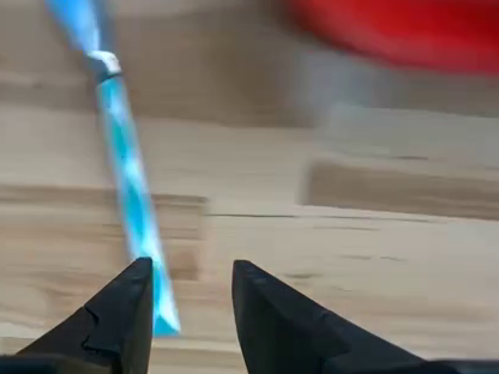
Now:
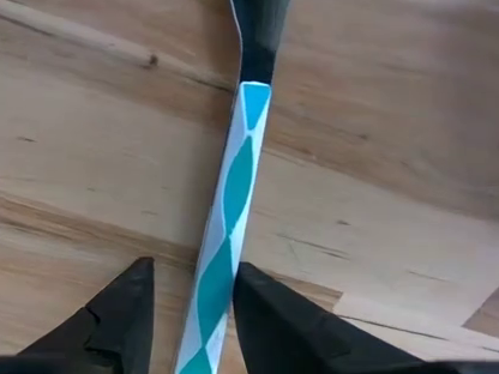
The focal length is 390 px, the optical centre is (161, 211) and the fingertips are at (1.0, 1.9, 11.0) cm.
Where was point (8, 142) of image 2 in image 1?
out of view
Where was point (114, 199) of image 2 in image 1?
[49, 169]
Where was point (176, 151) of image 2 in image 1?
[75, 131]
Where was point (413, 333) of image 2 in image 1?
[268, 217]
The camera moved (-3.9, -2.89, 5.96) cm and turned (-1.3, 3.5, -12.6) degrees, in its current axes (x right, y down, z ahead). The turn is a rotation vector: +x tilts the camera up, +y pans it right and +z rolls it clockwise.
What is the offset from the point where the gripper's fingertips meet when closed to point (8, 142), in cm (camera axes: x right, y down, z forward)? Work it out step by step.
In image 1: out of view, so can't triangulate
Estimated depth ~ 9.1 cm
Right of the camera = (x - centre x) * depth / focal length = (8 - 161) * 9.1 / 390 = -3.6 cm
Down from the camera = (y - centre y) * depth / focal length = (142 - 211) * 9.1 / 390 = -1.6 cm
From the fingertips = (right, down, depth) - fingertips = (-3.6, -1.6, 9.1) - (1.0, 1.9, 11.0) = (-4.6, -3.5, -1.9) cm
Between the fingers? no
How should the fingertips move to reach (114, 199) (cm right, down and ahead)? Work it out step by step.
In image 1: (49, 169)
Lens distortion: small
With the camera's turn undone = (49, 169) rotated by (1.3, -3.5, 12.6) degrees = (36, 133)
Shift in x = 36 - 114 = -78 px
Pixels from centre = 36 - 161 = -125 px
Depth = (focal length * move right - pixels from centre * move ahead) / shift = (390 * (-3.9) - (-125) * 5.96) / (-78) = (-1521 - (-745)) / (-78) = -776 / (-78) = 9.9 cm
Right of the camera = (x - centre x) * depth / focal length = (114 - 161) * 9.9 / 390 = -1.2 cm
Down from the camera = (y - centre y) * depth / focal length = (199 - 211) * 9.9 / 390 = -0.3 cm
From the fingertips = (right, down, depth) - fingertips = (-1.2, -0.3, 9.9) - (1.0, 1.9, 11.0) = (-2.2, -2.2, -1.1) cm
Between the fingers? no
